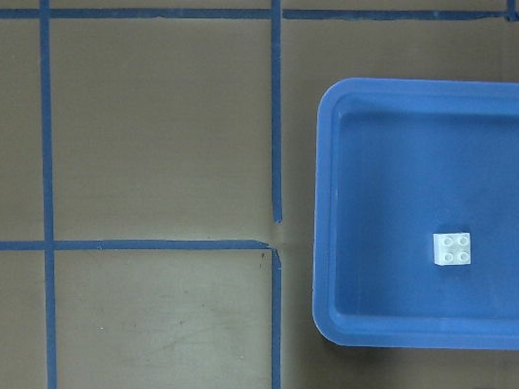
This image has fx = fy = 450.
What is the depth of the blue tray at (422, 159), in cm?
45.0
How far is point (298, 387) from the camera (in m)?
0.489
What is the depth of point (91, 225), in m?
0.480
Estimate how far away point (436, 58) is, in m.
0.475
